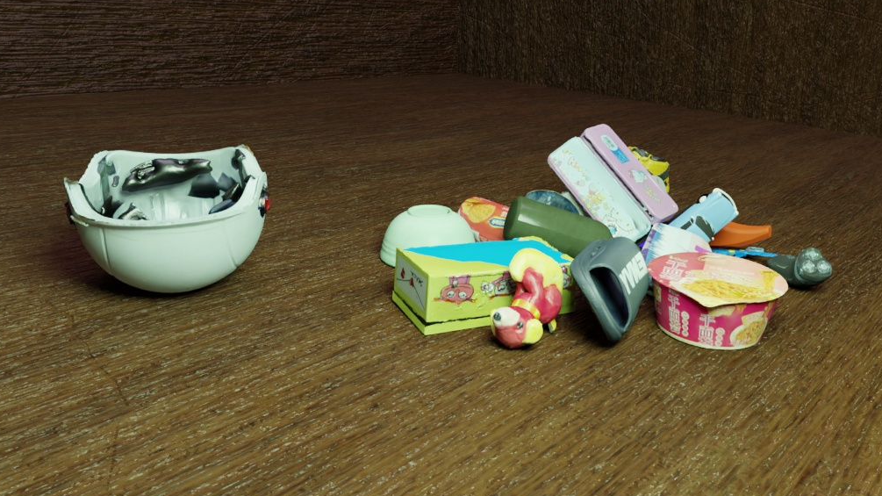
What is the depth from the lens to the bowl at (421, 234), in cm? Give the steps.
Edge pixels: (379, 256), (471, 227)
Real size across the view: about 14.7 cm
Apparent size = sqrt((471 - 379)^2 + (256 - 227)^2) = 96 px
Focal length: about 810 px
Depth = focal length * real size / apparent size = 810 * 14.7 / 96 = 124.0 cm
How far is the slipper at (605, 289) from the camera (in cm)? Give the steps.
Edge pixels: (584, 247), (629, 328)
Real size across the view: about 12.0 cm
Apparent size = sqrt((629 - 584)^2 + (328 - 247)^2) = 93 px
Depth = focal length * real size / apparent size = 810 * 12.0 / 93 = 104.5 cm
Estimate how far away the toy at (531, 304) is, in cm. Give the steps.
Edge pixels: (542, 252), (508, 348)
Real size across the view: about 12.4 cm
Apparent size = sqrt((542 - 508)^2 + (348 - 252)^2) = 102 px
Depth = focal length * real size / apparent size = 810 * 12.4 / 102 = 98.5 cm
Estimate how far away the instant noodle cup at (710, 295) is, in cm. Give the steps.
Edge pixels: (653, 289), (787, 289)
Real size across the view: about 17.4 cm
Apparent size = 787 - 653 = 134 px
Depth = focal length * real size / apparent size = 810 * 17.4 / 134 = 105.2 cm
